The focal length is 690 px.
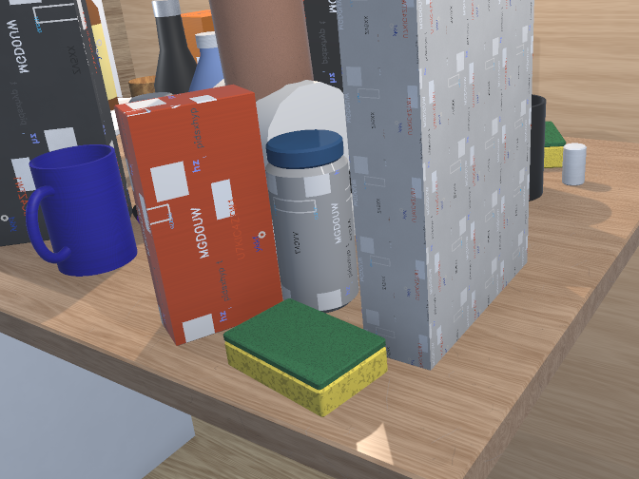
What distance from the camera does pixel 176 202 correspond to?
504 millimetres

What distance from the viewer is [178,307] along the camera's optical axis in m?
0.531

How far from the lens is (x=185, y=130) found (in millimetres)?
490

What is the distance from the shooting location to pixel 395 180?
432mm

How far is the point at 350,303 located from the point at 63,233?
0.288m

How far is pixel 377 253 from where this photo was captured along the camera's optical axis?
0.464 metres

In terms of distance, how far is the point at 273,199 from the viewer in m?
0.536

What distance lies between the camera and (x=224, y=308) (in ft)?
1.805

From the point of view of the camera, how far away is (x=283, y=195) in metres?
0.524

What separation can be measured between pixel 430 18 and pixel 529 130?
201mm

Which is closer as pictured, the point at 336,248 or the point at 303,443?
the point at 303,443

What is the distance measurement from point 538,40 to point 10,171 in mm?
726

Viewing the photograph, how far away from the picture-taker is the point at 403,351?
484 millimetres

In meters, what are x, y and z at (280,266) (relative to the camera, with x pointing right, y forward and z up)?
(-0.031, 0.562, -0.022)

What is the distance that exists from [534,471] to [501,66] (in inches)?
40.79

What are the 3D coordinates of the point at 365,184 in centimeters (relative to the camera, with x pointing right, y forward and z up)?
(3.0, 44.8, 3.6)

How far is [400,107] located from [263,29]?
0.235 meters

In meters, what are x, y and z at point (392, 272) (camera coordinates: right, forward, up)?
(0.049, 0.463, -0.022)

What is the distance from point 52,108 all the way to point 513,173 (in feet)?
1.542
